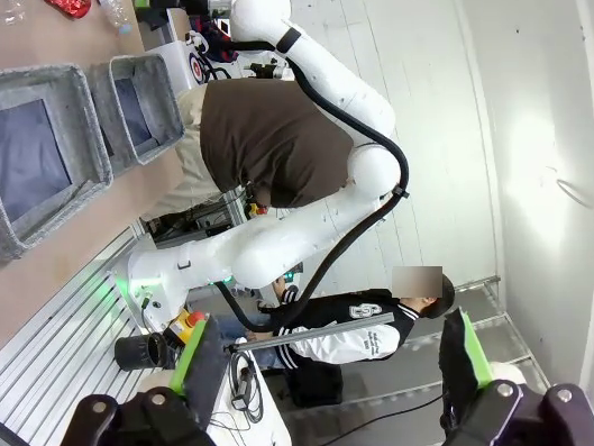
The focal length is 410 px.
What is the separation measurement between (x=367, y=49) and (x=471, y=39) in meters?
0.93

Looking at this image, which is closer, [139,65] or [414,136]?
[139,65]

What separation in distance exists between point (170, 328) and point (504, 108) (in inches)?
115.15

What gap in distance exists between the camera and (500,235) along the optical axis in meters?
3.63

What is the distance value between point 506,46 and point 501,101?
1.746 feet

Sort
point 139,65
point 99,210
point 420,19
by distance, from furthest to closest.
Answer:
point 420,19
point 139,65
point 99,210

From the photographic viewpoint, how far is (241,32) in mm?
818

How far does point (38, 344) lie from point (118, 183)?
360 millimetres

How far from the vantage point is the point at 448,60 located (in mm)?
3232

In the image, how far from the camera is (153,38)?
5.515 ft

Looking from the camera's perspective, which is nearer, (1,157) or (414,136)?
(1,157)

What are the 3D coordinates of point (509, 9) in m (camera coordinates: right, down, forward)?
(1.411, -1.427, 2.193)

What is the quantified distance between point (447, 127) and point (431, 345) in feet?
6.48

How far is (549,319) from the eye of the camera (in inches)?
105.38

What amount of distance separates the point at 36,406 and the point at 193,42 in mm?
1788

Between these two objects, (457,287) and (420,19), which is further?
(457,287)

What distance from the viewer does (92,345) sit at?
0.77m

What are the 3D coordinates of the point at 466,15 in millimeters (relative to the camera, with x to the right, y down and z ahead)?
(1455, -1794, 2980)

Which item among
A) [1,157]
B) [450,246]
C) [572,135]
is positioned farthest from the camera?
[450,246]

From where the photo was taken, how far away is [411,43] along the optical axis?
10.528 ft

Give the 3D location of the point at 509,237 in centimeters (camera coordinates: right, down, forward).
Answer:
(194.2, 13.7, 338.0)

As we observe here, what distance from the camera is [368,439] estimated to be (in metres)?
2.73

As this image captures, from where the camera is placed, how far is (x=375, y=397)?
308.6cm
